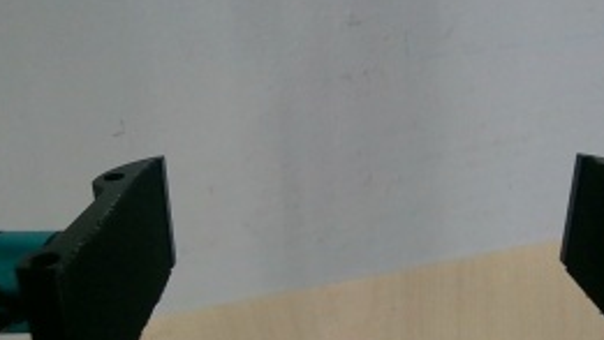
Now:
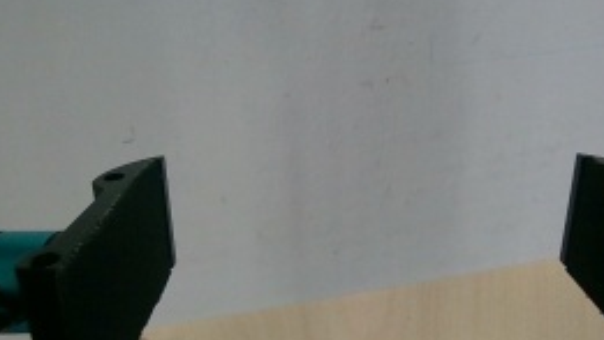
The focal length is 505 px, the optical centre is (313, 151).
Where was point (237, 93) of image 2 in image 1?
[222, 87]
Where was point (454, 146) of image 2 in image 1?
[431, 136]
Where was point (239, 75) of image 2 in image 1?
[224, 69]
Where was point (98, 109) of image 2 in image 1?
[89, 104]
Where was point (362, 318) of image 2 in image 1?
[348, 308]
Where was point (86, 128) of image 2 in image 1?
[78, 122]
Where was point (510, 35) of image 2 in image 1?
[480, 30]
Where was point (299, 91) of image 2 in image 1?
[282, 84]
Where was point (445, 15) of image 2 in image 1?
[418, 10]
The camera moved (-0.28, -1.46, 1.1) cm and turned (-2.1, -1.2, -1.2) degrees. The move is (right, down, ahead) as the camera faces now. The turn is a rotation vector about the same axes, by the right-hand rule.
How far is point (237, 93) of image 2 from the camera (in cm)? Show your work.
Same point in image 1: (222, 87)
Lens distortion: small
With the camera's turn undone = (222, 87) rotated by (2.1, 1.2, 1.2) degrees = (234, 67)
Disparity in y = 67 - 93 = -26 px
Pixels from centre = 67 - 151 = -84 px
Depth = (focal length * move down - pixels from centre * move ahead) / disparity = (505 * (-1.46) - (-84) * 1.1) / (-26) = (-737.3 - (-92.4)) / (-26) = -644.9 / (-26) = 24.8 cm
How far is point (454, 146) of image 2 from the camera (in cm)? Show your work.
Same point in image 1: (431, 136)
Lens distortion: small
With the camera's turn undone = (431, 136) rotated by (2.1, 1.2, 1.2) degrees = (443, 120)
Disparity in y = 120 - 146 = -26 px
Pixels from centre = 120 - 151 = -31 px
Depth = (focal length * move down - pixels from centre * move ahead) / disparity = (505 * (-1.46) - (-31) * 1.1) / (-26) = (-737.3 - (-34.1)) / (-26) = -703.2 / (-26) = 27.0 cm
